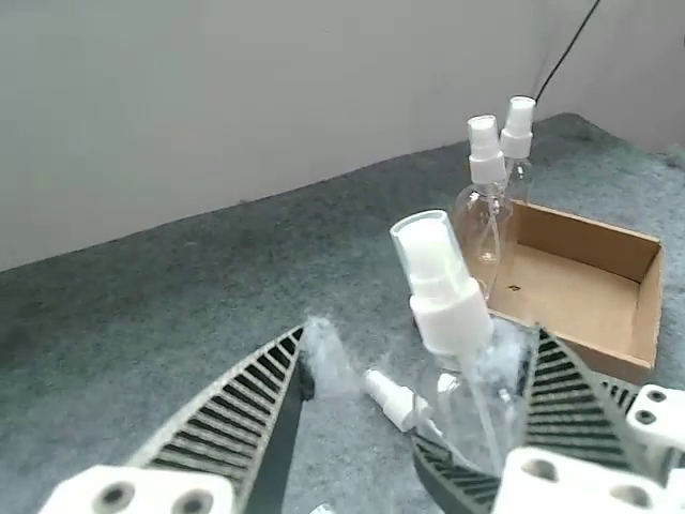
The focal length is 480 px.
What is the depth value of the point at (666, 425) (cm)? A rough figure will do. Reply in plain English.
From where the picture was taken, the point at (666, 425) is about 13 centimetres away.
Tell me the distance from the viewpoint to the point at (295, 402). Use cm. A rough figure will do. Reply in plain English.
The distance from the camera to the point at (295, 402) is 12 centimetres.
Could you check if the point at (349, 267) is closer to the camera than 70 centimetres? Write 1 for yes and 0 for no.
1
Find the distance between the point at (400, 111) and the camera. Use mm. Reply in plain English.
The depth of the point at (400, 111) is 551 millimetres.
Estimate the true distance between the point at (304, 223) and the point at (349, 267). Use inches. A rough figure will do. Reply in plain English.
The distance of the point at (304, 223) from the point at (349, 267) is about 3 inches.
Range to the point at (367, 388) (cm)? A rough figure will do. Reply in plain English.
The camera sees the point at (367, 388) at a depth of 32 centimetres.
